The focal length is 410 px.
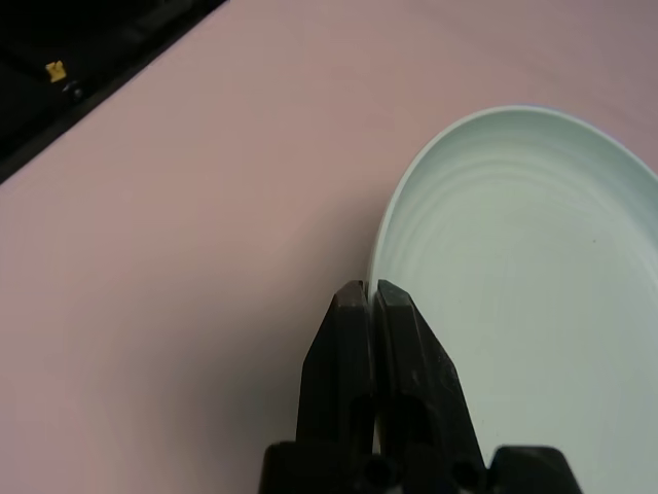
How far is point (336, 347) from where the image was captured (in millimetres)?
85

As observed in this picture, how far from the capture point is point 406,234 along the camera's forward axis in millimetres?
144

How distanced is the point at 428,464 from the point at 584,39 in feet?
1.962

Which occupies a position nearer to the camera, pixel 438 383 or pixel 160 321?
pixel 438 383

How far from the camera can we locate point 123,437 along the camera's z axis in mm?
183

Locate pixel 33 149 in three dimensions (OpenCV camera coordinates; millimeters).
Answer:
(-179, -61, 241)

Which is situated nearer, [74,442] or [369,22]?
[74,442]

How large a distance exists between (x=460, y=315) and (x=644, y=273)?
0.092 metres

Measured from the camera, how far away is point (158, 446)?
0.606ft

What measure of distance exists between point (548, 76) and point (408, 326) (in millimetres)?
449

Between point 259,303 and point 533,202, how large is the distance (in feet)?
0.485

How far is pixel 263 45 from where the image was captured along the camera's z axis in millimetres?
334

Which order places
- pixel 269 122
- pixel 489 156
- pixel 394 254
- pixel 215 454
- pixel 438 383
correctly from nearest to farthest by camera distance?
pixel 438 383 → pixel 394 254 → pixel 489 156 → pixel 215 454 → pixel 269 122

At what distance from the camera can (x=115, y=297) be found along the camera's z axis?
0.690ft

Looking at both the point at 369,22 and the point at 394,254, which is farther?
the point at 369,22

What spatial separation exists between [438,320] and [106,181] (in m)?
0.209

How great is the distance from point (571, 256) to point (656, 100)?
445 millimetres

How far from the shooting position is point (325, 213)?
0.270m

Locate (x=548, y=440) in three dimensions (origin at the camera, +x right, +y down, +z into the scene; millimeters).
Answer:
(79, 68, 144)

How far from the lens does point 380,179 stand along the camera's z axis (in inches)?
11.70

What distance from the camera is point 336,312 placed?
94 mm

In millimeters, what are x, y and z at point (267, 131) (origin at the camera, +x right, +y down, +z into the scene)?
(-45, -86, 291)

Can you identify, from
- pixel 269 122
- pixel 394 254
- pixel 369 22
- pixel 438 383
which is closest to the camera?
pixel 438 383
